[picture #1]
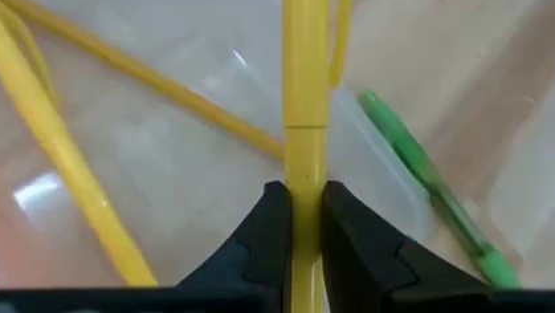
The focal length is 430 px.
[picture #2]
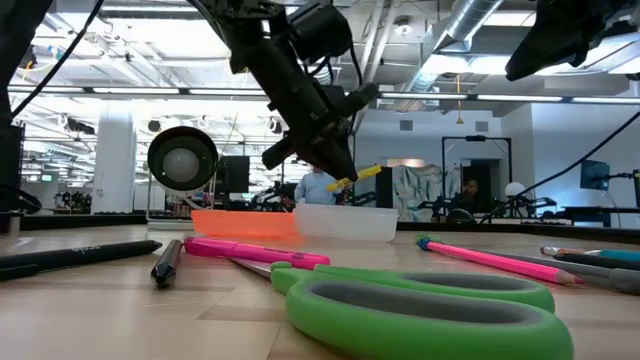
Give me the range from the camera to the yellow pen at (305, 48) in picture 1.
0.096 m.
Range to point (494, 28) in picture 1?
0.255 m.
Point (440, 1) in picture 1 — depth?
0.245 m.
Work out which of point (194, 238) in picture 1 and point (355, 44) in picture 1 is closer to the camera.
Point (194, 238) in picture 1.
